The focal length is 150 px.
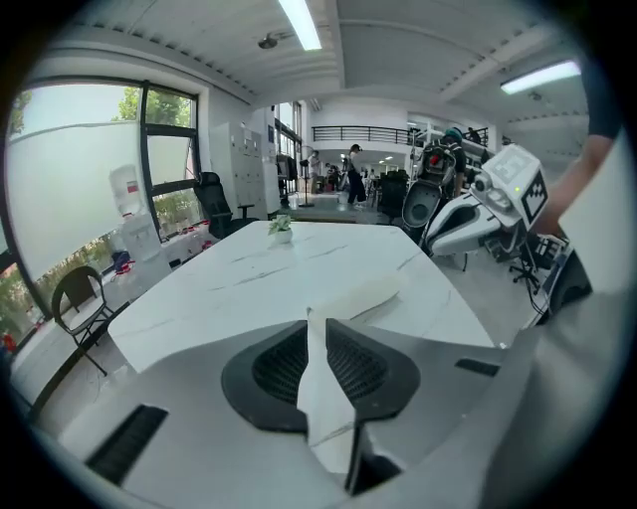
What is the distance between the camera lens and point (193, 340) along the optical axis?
169 mm

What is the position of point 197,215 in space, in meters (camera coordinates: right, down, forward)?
(-2.042, -0.601, 2.169)

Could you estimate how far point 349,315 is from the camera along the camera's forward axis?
215mm

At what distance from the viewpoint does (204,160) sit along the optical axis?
6.027 feet

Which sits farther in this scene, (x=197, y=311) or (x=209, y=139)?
(x=209, y=139)

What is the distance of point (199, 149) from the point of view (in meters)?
1.77

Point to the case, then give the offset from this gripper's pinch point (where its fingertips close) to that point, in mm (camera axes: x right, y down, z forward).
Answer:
(363, 297), offset (75, 29, 135)

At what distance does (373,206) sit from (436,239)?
3685 mm

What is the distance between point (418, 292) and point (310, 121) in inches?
238.96

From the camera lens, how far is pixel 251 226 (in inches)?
26.26

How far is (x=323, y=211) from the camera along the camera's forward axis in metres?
3.27

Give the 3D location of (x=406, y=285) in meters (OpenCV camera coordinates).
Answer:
(0.189, 0.075, 0.280)

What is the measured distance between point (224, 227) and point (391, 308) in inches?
72.98

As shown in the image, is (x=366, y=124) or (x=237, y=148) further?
(x=366, y=124)

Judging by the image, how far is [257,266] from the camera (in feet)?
1.19

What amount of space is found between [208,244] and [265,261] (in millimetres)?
2039

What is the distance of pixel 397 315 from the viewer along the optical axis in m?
0.22

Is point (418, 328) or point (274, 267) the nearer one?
point (418, 328)
